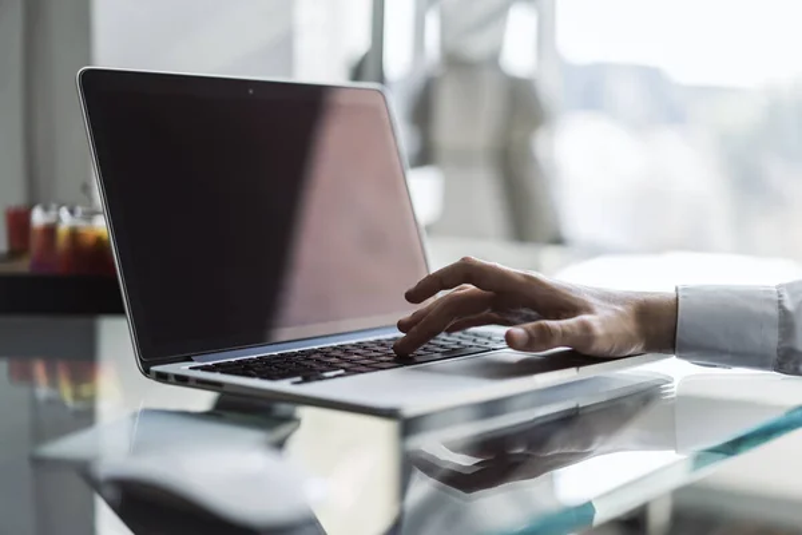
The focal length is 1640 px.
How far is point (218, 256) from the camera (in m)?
1.154
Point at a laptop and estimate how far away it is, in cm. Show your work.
Position in the image: (278, 245)
Edge pixels: (78, 84), (491, 397)
Size in pixels = √((491 − 78)² + (397 − 84)²) = 518 px
Real size ≈ 36.7 cm
Depth = focal length × real size / size in pixels = 1640 × 36.7 / 518 = 116.2 cm
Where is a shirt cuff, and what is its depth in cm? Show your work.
Position in the image: (729, 325)
Edge pixels: (677, 321), (778, 331)
Size in pixels = √((778 − 677)² + (331 − 321)²) = 101 px
Real size ≈ 7.0 cm
Depth = focal length × real size / size in pixels = 1640 × 7.0 / 101 = 113.7 cm
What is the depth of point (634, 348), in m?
1.092
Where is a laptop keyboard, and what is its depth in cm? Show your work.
Position in the image: (353, 357)
Edge pixels: (190, 368), (505, 344)
Size in pixels = √((505 − 190)² + (368 − 344)²) = 316 px
Real size ≈ 20.8 cm
Depth = focal length × real size / size in pixels = 1640 × 20.8 / 316 = 107.9 cm
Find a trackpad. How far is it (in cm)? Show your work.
Position in the image: (512, 364)
Edge pixels: (415, 369), (602, 359)
Size in pixels = √((602 − 415)² + (369 − 359)²) = 187 px
Real size ≈ 12.1 cm
Depth = focal length × real size / size in pixels = 1640 × 12.1 / 187 = 106.1 cm
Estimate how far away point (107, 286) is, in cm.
143.9
